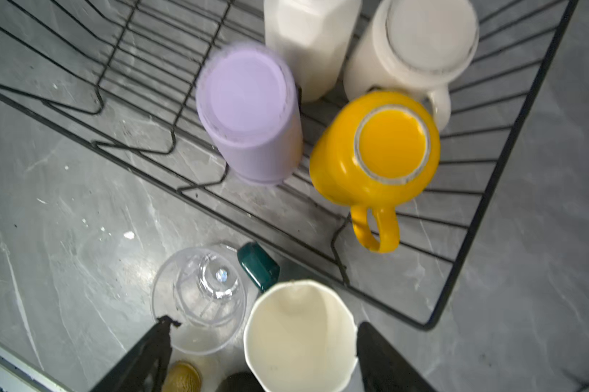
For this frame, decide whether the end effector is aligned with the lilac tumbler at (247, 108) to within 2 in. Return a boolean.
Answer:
false
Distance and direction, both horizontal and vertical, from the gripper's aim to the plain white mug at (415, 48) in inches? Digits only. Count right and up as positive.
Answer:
4.7, 3.9
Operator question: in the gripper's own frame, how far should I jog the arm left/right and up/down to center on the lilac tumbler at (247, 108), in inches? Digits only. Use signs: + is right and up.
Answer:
-0.2, 2.6
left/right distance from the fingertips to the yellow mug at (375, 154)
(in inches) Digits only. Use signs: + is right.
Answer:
3.2
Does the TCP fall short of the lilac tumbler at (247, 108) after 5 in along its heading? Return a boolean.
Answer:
false
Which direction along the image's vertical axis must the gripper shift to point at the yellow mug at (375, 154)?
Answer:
up
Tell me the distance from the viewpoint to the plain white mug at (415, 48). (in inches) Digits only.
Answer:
7.3
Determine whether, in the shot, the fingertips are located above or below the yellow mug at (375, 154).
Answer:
below
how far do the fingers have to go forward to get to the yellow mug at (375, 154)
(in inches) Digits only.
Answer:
3.9
